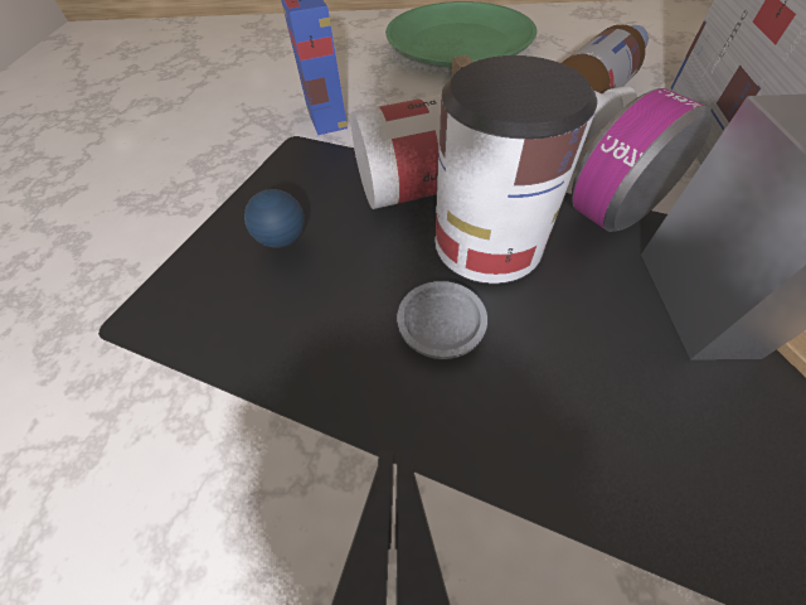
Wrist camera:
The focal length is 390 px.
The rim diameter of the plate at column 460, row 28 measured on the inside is 16.5 cm.
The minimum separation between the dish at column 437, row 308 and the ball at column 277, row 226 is 9.0 cm.
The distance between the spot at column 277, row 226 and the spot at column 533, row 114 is 16.6 cm.
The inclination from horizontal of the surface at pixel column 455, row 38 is 0°.
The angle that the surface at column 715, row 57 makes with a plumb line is 0°.
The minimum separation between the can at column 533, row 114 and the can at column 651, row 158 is 1.8 cm.
